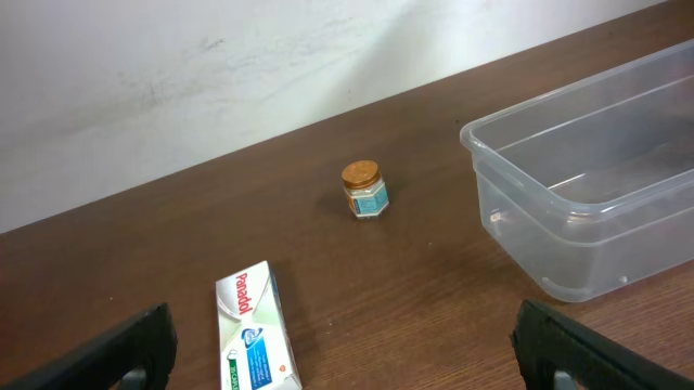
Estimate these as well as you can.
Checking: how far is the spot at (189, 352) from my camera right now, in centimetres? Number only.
30.0

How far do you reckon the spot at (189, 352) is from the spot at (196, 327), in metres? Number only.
0.025

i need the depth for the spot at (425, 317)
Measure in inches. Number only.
10.7

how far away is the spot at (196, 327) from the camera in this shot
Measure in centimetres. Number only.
32.1

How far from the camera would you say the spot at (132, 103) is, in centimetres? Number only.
54.1

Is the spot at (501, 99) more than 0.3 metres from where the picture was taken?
yes

